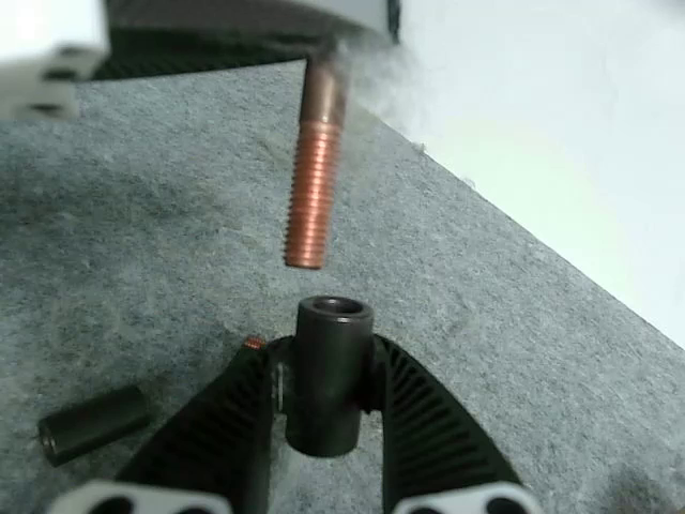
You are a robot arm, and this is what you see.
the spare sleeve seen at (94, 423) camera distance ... 18.0 centimeters
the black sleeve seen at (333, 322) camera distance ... 11.6 centimeters
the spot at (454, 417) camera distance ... 9.7 centimeters
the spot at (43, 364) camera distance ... 19.7 centimeters
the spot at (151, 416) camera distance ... 20.0 centimeters
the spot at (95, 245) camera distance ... 25.0 centimeters
